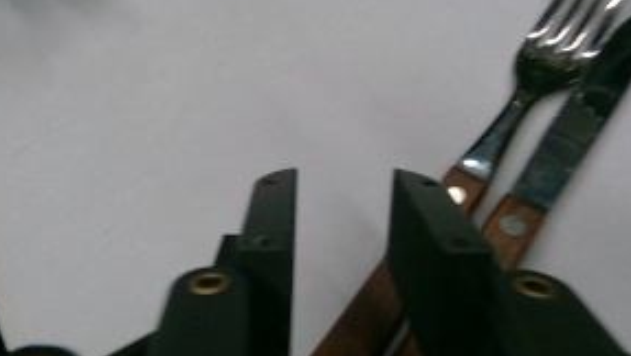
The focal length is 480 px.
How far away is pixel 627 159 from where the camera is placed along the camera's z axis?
150mm

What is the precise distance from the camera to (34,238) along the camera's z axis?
16.7 cm

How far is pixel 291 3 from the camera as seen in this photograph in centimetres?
21.1

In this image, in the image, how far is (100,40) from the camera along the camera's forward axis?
0.716 ft

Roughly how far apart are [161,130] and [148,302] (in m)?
0.07

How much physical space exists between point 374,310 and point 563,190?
0.232 ft

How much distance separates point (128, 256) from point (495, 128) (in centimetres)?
12.9

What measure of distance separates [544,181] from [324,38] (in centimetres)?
10.1

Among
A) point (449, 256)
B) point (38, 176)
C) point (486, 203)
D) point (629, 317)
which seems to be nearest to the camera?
point (449, 256)

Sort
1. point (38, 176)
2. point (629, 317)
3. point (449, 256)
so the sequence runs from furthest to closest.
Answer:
point (38, 176)
point (629, 317)
point (449, 256)

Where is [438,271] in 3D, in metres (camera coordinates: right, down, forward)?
(0.018, 0.014, 0.073)

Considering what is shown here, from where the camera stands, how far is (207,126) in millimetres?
181

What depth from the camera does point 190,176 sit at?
6.72 inches

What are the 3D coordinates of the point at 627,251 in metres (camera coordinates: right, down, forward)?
(0.087, 0.021, 0.136)

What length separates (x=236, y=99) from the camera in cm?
18.6

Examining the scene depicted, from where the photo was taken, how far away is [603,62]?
16.5cm

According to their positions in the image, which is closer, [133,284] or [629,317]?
[629,317]

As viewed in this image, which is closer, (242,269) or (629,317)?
(242,269)

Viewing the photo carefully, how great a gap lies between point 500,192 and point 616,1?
0.289 feet

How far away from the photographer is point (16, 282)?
6.27 inches

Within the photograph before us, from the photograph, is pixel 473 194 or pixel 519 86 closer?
pixel 473 194

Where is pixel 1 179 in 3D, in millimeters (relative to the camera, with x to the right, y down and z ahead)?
(-125, 0, 184)

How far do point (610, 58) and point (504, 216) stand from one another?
0.08m
